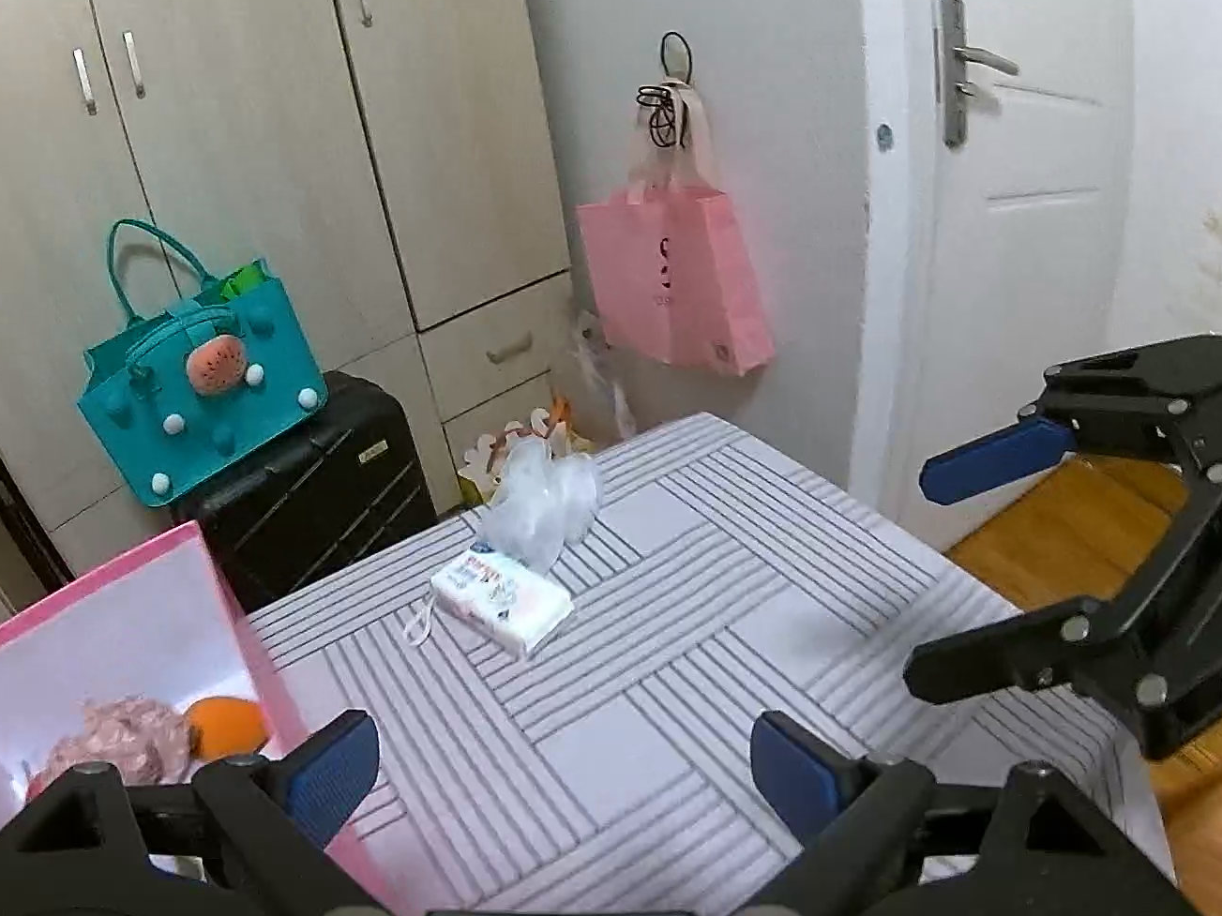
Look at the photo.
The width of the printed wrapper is 4.7 centimetres.
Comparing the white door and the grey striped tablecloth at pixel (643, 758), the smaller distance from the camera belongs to the grey striped tablecloth.
